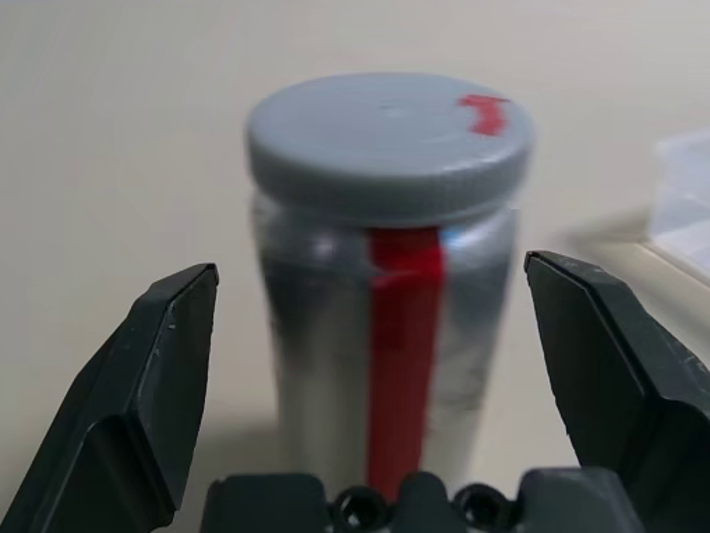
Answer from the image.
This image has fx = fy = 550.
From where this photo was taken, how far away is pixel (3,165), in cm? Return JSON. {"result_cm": 32.8}
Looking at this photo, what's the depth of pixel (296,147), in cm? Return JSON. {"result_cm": 8.6}
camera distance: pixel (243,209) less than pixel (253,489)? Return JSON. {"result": false}
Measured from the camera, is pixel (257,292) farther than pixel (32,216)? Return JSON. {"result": false}
